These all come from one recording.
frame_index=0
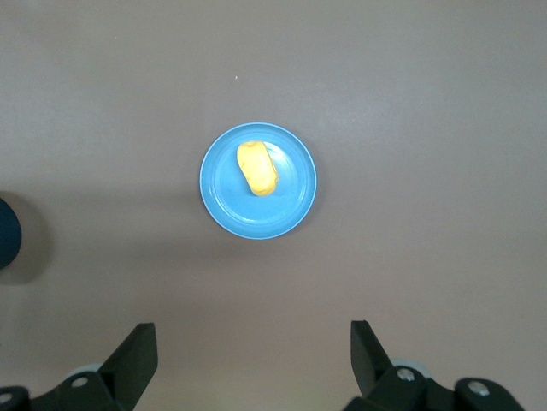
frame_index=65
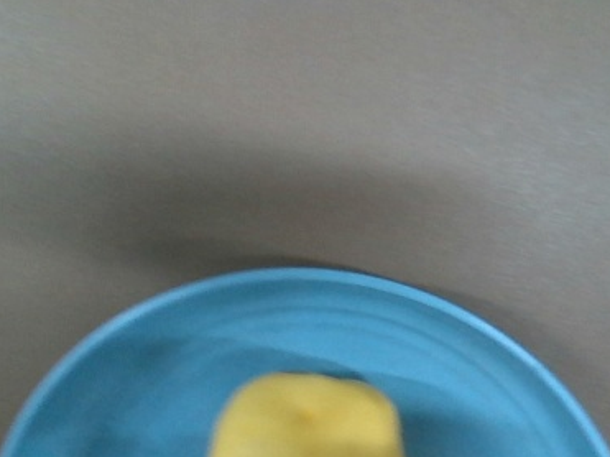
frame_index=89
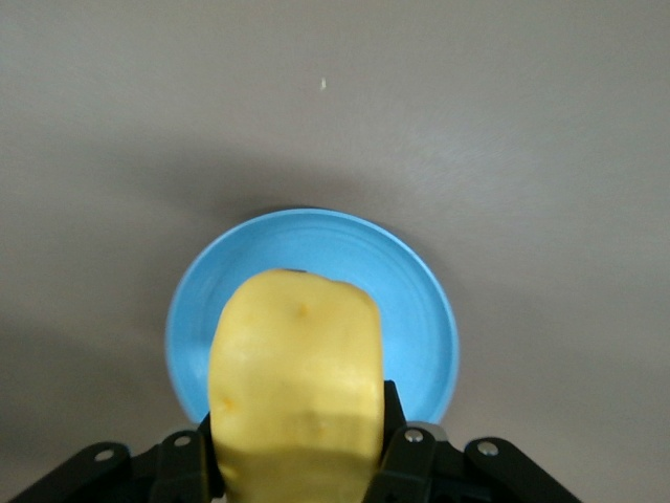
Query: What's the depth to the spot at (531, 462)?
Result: I'd say 101 mm.
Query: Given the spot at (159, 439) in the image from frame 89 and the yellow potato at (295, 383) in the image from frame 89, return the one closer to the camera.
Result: Should be the yellow potato at (295, 383) in the image from frame 89.
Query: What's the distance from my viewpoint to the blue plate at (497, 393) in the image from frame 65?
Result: The camera is 179 mm from the blue plate at (497, 393) in the image from frame 65.
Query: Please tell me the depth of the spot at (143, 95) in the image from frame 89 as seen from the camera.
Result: The depth is 278 mm.
